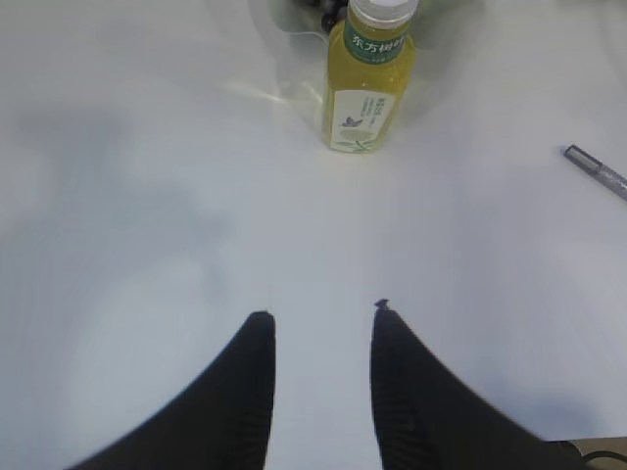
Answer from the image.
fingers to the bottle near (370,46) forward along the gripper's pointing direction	22.3 centimeters
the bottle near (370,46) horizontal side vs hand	right
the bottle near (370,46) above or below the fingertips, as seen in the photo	above
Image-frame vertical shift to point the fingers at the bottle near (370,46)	up
